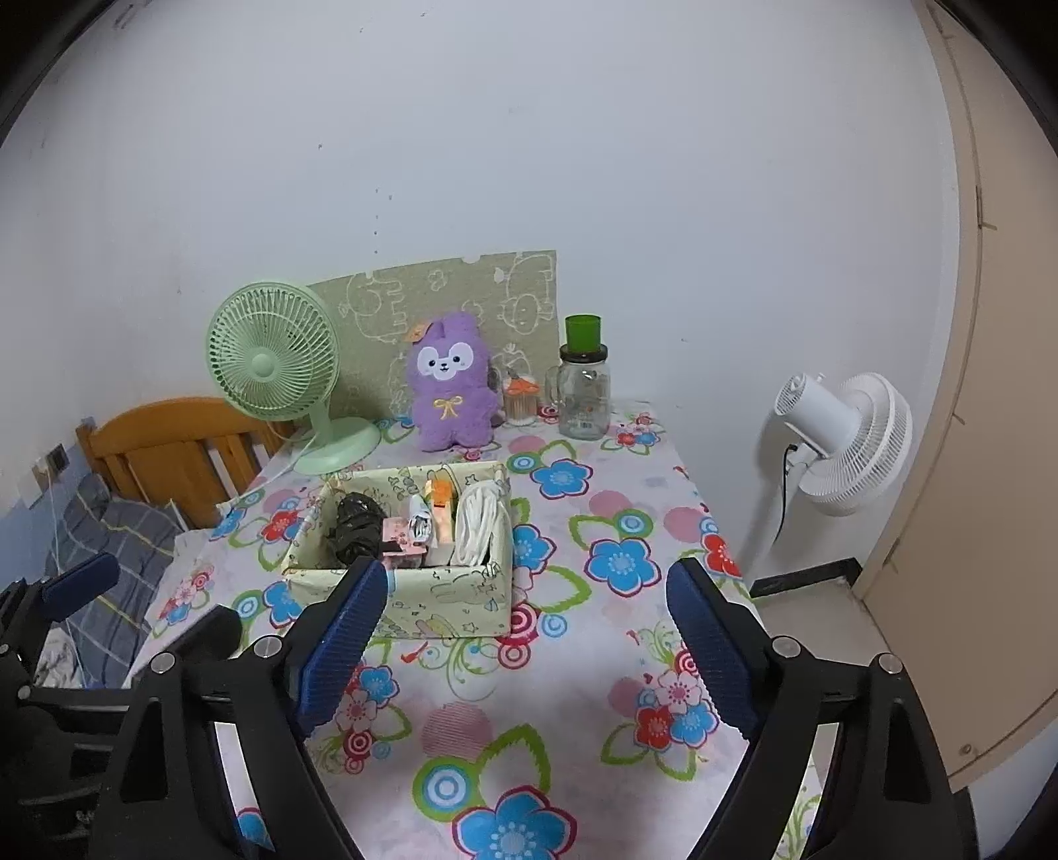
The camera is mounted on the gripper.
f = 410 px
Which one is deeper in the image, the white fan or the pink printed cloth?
white fan
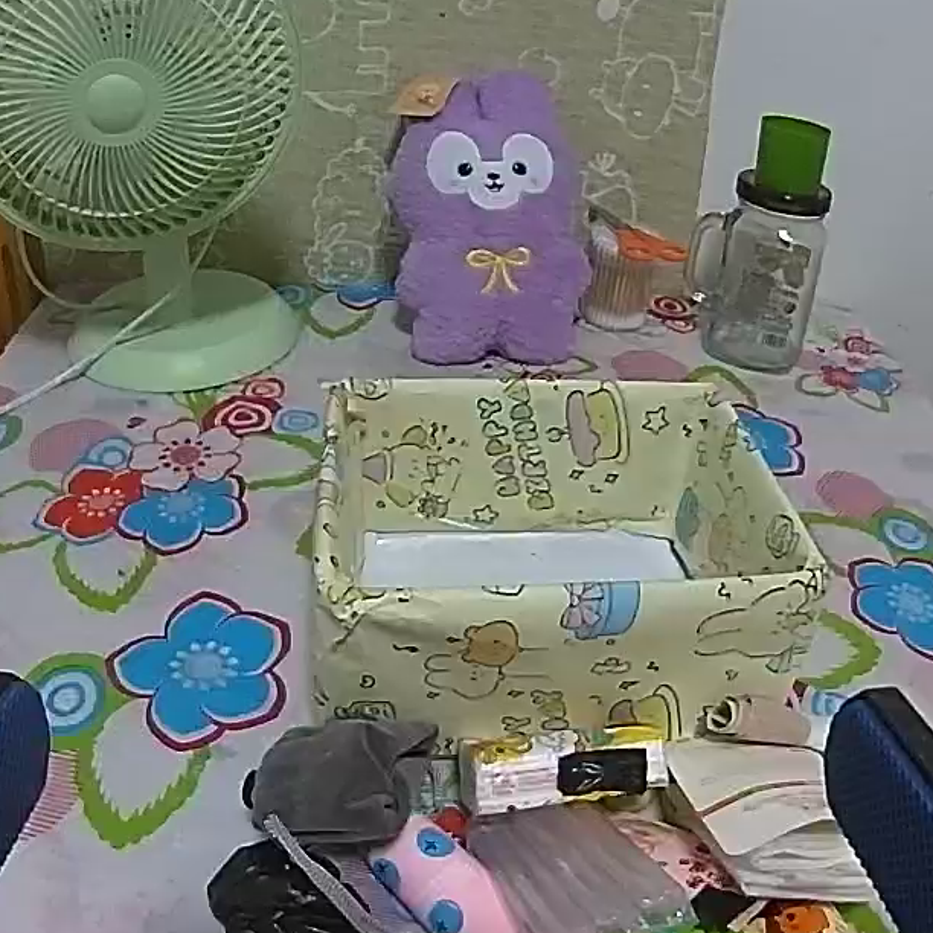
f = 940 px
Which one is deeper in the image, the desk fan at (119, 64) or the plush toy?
plush toy
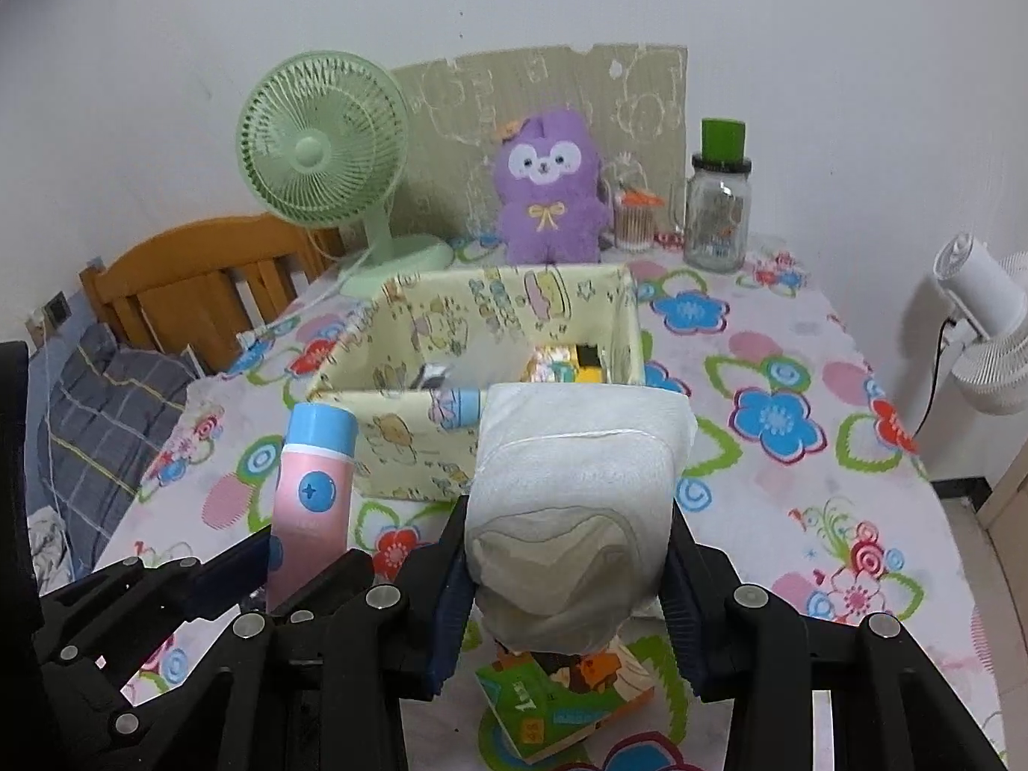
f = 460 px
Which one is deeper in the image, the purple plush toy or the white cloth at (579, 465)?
purple plush toy
